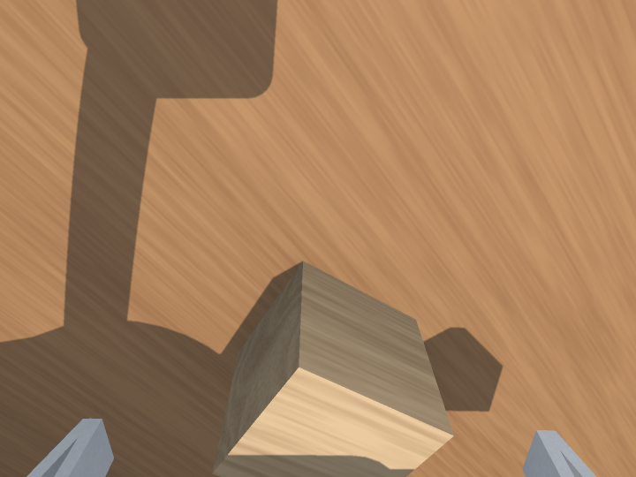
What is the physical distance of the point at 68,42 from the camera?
4.22 inches

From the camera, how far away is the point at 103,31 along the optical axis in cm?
10.6

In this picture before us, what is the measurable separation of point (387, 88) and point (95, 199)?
3.54 inches

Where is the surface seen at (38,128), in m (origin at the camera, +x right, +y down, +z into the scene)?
(-0.077, -0.030, 0.117)

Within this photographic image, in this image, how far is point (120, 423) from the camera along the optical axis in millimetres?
175

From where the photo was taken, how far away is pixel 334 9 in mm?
104

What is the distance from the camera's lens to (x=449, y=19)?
10.6cm

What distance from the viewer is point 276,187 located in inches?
4.97

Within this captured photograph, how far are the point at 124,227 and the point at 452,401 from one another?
0.452 ft

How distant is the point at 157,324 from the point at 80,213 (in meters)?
0.046

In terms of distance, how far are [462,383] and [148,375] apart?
12.0 centimetres

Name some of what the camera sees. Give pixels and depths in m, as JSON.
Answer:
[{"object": "cube", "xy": [331, 389], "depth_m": 0.101}]

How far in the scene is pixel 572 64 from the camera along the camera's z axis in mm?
111

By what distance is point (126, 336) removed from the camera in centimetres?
15.3

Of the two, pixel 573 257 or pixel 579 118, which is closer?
pixel 579 118

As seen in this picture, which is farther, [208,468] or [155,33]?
[208,468]

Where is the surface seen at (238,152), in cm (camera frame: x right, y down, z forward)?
(-2.2, -2.4, 12.1)

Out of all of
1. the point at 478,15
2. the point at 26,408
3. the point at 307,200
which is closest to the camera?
the point at 478,15
